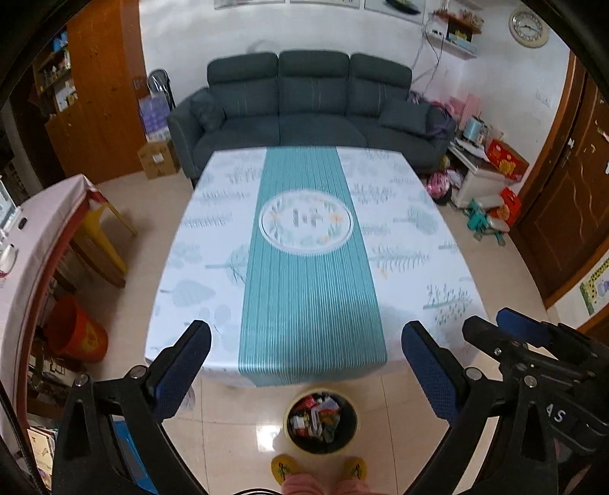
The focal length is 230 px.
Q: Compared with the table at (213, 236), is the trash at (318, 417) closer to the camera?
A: No
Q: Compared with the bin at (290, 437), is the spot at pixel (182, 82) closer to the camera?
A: No
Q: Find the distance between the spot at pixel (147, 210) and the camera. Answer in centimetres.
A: Looks like 151.2 centimetres.
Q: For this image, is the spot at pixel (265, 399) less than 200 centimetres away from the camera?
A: Yes
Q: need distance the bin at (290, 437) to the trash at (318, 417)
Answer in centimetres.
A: I'd say 15.3 centimetres.
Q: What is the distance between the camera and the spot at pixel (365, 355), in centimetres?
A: Roughly 33.5 centimetres.
